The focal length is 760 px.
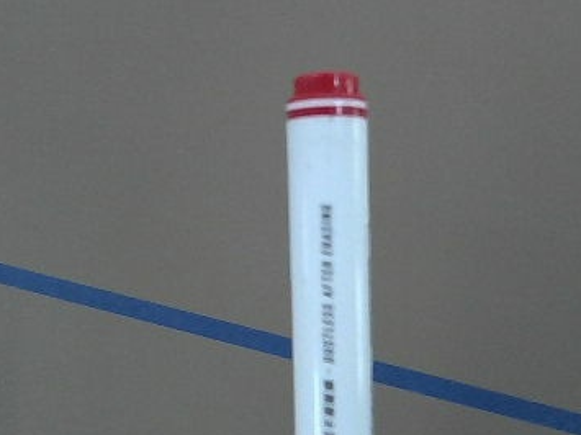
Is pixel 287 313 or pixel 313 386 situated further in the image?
pixel 287 313

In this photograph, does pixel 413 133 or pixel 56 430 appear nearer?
pixel 413 133

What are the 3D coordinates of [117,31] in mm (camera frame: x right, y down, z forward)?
(-85, -91, 370)

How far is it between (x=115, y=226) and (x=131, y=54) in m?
0.085

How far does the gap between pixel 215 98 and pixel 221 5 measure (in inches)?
1.76

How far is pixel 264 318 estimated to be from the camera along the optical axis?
0.367 metres

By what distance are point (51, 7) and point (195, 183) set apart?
11.4 centimetres

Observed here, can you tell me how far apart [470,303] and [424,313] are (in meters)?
0.022

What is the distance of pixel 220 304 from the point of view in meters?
0.369

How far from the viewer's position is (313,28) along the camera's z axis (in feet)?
1.179

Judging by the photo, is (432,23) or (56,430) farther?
(56,430)

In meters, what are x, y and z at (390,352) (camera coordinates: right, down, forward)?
(0.047, 0.064, 0.360)

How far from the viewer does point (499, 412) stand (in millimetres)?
355

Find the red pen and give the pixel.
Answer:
[329, 339]

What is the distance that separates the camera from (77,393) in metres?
0.379

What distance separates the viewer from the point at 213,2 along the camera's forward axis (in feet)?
1.195

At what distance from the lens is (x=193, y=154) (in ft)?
1.207

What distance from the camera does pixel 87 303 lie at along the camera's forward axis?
37.7 centimetres
